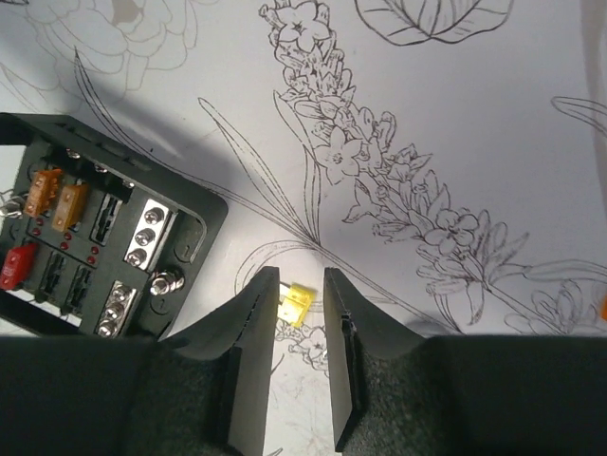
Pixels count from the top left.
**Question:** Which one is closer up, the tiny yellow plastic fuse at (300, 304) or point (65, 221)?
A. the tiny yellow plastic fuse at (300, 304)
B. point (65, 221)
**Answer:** B.

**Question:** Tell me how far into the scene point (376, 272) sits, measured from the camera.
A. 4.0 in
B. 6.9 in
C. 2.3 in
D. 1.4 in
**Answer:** B.

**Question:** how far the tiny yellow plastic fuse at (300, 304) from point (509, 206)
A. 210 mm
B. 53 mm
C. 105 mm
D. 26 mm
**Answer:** C.

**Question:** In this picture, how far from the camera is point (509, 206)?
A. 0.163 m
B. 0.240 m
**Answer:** A.

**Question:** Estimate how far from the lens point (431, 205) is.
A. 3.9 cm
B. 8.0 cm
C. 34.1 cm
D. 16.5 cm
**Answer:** D.

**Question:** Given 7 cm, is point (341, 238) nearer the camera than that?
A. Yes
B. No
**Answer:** B.

